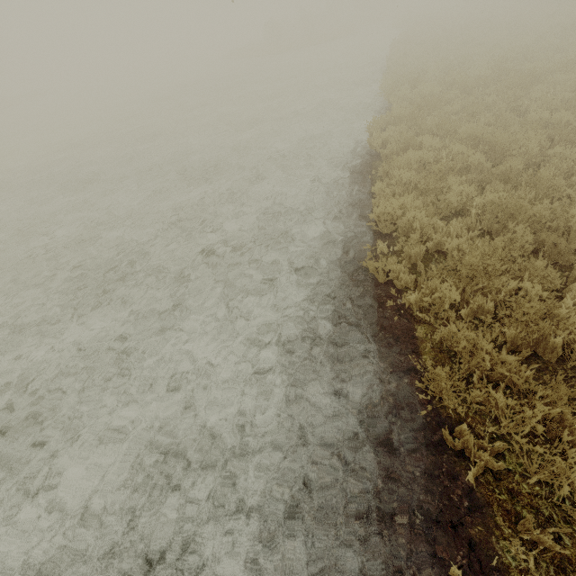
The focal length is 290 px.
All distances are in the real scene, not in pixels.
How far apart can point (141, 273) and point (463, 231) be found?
6.04 meters

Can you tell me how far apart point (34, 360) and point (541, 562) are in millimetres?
6704

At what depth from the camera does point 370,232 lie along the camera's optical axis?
18.2 feet

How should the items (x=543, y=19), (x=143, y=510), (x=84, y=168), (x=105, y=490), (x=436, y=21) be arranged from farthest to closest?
(x=436, y=21)
(x=543, y=19)
(x=84, y=168)
(x=105, y=490)
(x=143, y=510)

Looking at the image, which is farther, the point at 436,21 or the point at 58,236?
the point at 436,21

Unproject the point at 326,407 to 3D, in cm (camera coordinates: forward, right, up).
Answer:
(338, 45, -140)

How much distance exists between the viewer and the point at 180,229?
7.02 meters

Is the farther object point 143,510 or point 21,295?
point 21,295

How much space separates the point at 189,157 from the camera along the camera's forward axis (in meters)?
11.0

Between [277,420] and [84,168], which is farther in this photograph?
[84,168]

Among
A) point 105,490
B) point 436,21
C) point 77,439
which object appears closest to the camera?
point 105,490

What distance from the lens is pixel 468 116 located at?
784 cm

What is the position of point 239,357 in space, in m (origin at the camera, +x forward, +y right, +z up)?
(4.13, -0.69, -1.00)

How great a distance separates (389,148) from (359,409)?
6832 millimetres

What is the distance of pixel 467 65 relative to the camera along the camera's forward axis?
11.7m

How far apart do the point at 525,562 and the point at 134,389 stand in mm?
4423

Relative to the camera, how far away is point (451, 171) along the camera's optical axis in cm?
594

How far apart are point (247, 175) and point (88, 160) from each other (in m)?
9.12

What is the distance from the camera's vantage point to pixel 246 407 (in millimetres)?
3600

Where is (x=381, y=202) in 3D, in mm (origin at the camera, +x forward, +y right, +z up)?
(5434, 1757, 1605)

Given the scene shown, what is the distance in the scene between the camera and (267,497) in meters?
2.89
